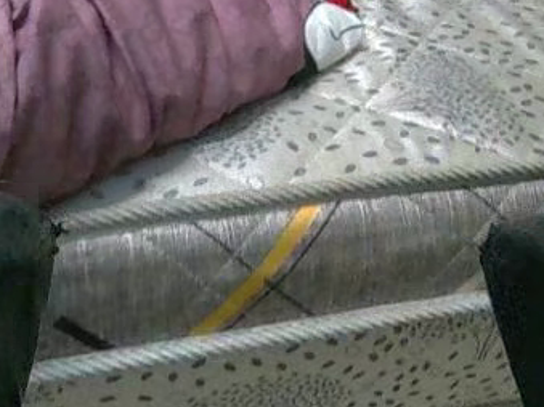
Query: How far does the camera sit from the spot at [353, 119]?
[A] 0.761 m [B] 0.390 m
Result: [B]
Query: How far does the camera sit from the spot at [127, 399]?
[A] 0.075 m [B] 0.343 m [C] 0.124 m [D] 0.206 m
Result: [B]
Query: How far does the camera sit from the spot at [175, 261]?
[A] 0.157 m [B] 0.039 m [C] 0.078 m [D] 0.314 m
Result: [D]
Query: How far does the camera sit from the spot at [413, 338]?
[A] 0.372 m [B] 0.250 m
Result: [A]
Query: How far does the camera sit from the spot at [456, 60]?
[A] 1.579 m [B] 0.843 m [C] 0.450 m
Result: [C]
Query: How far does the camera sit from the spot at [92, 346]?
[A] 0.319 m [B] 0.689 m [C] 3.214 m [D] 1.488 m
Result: [A]
